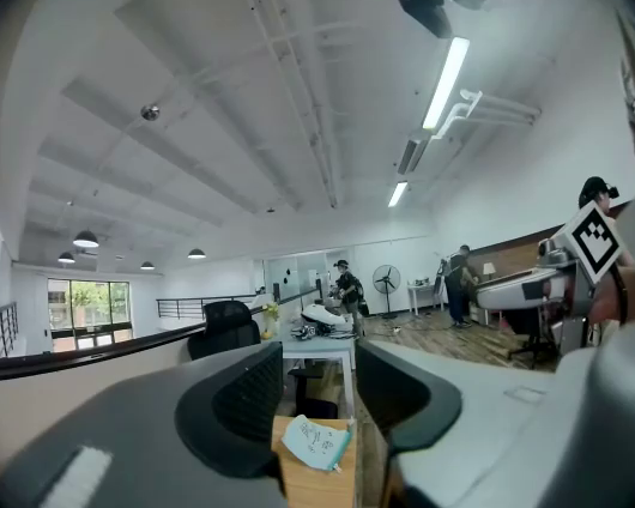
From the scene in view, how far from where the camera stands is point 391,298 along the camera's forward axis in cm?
481.4

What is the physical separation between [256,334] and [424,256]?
511.7 centimetres

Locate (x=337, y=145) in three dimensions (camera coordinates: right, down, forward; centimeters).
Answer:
(34.4, -192.7, 291.0)

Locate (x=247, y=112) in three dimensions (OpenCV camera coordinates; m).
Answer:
(-1.019, -2.061, 2.132)

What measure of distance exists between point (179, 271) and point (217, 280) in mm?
1978

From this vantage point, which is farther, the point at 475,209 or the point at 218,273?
the point at 218,273

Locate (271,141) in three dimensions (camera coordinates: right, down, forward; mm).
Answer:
(-815, -1975, 2840)

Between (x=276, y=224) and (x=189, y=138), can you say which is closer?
(x=189, y=138)

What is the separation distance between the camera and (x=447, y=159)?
285.6 centimetres

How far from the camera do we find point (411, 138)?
2.004 metres

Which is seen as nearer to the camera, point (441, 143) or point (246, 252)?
point (441, 143)

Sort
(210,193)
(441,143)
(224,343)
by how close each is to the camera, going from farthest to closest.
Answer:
(210,193) > (441,143) > (224,343)

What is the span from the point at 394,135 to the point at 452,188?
7.450 feet

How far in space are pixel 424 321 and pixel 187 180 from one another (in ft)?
20.492

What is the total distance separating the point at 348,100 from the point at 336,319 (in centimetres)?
272.4

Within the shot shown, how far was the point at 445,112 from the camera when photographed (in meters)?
1.544

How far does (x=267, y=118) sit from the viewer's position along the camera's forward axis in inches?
90.55

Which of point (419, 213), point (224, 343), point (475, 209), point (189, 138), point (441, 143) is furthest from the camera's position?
point (419, 213)

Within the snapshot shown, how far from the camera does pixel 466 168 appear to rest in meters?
2.992

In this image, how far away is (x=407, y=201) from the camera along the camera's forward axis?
502.3 cm

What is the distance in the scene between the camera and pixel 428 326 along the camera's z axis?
3.241 meters

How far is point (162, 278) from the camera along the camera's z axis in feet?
19.302

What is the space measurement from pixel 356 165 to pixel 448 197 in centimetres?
257.1
